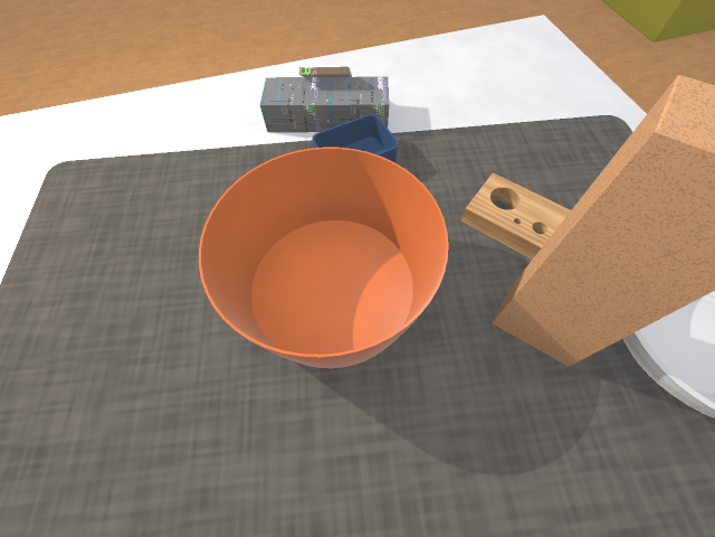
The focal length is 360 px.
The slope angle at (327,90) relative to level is 0°.
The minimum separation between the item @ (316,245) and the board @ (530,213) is 59mm.
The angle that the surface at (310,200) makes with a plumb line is 11°.
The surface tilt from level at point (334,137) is 90°.
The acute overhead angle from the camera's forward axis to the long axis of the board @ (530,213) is 51°.
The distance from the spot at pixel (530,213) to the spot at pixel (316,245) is 174mm.
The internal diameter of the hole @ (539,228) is 12mm.
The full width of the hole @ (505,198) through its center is 24mm.
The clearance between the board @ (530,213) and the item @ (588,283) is 32mm.
